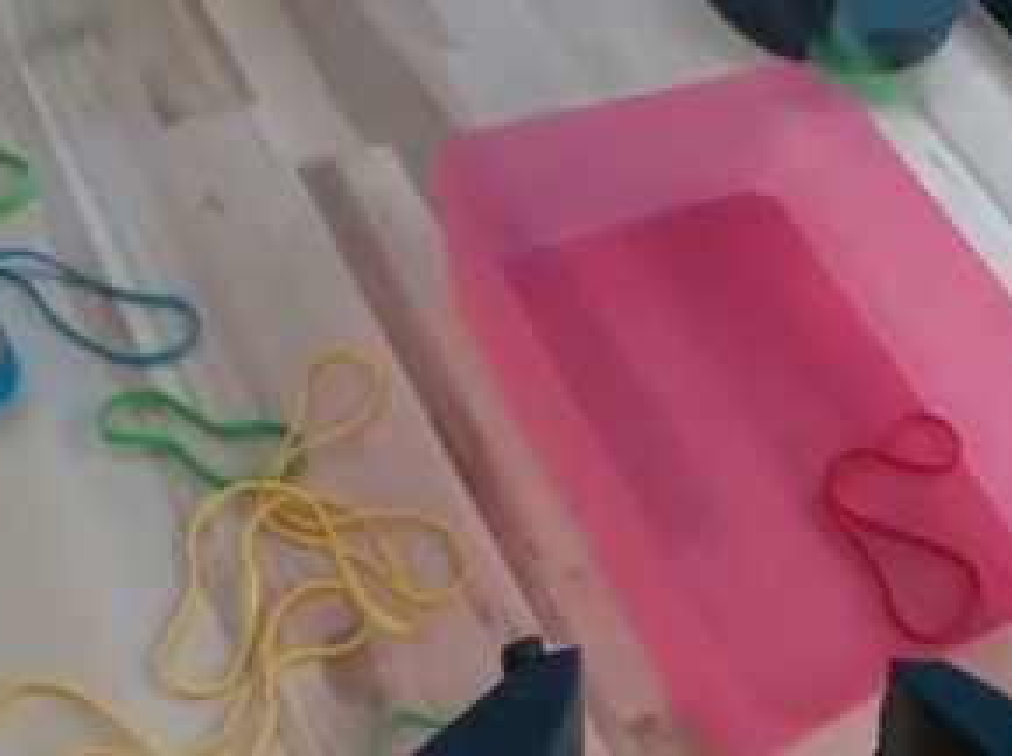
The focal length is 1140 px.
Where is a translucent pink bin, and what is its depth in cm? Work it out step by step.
Location: (730, 295)
Opposite edges: (554, 481), (973, 254)
Size in the image = √((973 - 554)² + (481 - 254)²) = 477 px
True size ≈ 19.0 cm
Distance = focal length · true size / size in the image = 1140 · 19.0 / 477 = 45.4 cm
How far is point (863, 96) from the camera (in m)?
0.585
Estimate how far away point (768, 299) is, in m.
0.497
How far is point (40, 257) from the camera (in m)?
0.434
